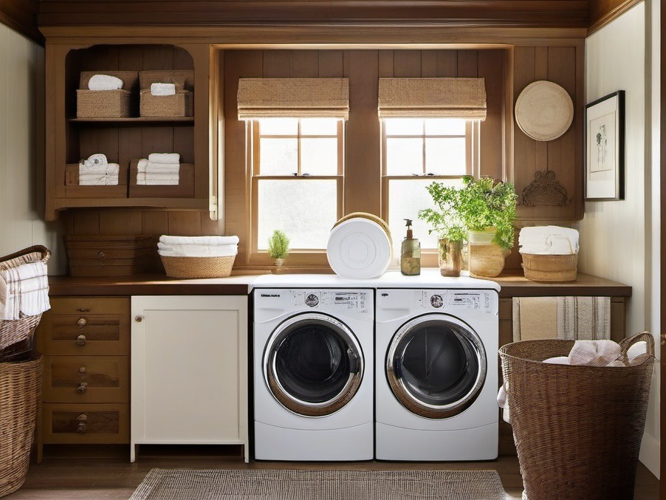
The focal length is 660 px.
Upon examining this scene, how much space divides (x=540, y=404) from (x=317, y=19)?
89.5 inches

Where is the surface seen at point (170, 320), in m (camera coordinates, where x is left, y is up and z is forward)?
(0.79, -0.35, 3.21)

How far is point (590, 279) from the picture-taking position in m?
3.48

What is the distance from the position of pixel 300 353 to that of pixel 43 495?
4.25 feet

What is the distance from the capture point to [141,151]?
3.82 metres

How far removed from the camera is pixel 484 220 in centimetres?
344

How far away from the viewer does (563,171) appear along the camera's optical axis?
369 centimetres

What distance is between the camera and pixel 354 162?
3.89 meters

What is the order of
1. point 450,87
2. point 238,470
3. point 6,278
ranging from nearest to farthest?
1. point 6,278
2. point 238,470
3. point 450,87

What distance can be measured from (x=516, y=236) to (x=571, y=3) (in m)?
1.30

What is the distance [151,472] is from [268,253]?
1.39 meters

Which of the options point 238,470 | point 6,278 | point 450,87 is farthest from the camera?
point 450,87

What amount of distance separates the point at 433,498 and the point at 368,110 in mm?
2167

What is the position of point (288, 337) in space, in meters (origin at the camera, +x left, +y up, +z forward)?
(0.22, -0.42, 3.18)

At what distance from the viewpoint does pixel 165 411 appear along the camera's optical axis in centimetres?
322

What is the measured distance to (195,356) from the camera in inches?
126

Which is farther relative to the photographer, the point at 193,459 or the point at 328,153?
the point at 328,153

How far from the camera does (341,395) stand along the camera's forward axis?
10.4 feet

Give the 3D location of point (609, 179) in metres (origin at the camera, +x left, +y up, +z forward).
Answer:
(-1.40, 0.36, 3.36)

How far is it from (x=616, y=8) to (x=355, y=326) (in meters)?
2.02

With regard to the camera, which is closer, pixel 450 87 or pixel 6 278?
pixel 6 278

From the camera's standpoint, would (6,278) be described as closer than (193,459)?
Yes

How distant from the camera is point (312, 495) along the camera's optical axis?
2.87 metres
